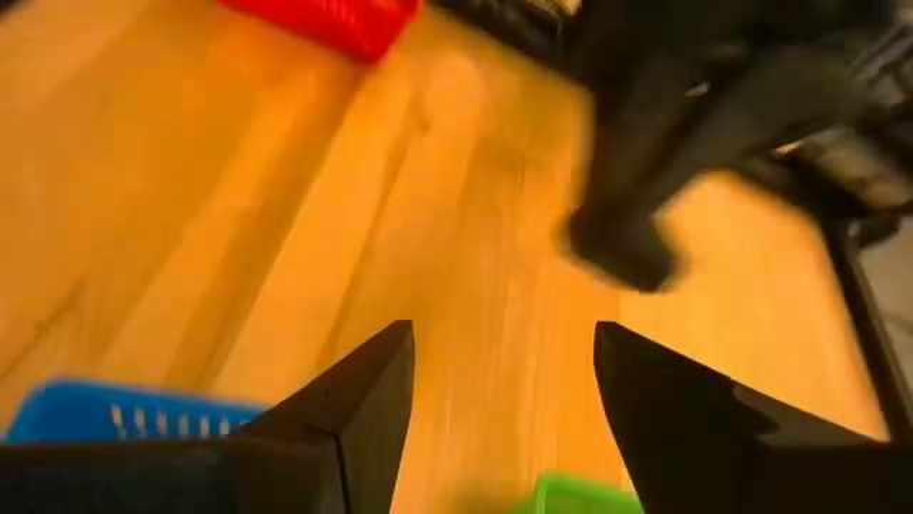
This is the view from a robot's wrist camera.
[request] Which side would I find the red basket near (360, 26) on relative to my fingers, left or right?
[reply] I'd say left.
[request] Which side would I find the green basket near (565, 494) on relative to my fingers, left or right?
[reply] I'd say right.
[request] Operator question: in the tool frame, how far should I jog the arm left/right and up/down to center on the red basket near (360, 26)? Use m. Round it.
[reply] Move 0.08 m left and 0.09 m up.
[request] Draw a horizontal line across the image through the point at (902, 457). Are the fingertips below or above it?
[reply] In the image, the fingertips are above the point at (902, 457).
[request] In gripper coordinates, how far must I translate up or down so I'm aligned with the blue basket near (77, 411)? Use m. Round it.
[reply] The gripper should go 0.05 m down.
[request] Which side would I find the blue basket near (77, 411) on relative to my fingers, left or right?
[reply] I'd say left.
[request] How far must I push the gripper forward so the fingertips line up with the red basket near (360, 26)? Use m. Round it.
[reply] 0.27 m forward.
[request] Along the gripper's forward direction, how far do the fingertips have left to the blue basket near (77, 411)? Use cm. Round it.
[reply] Around 3 cm to go.
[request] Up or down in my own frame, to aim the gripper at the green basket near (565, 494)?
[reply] It's down in the gripper's frame.
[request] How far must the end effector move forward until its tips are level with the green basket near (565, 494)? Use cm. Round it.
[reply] About 6 cm.
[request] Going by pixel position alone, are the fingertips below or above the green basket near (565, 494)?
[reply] The fingertips appear above the green basket near (565, 494) in the photo.
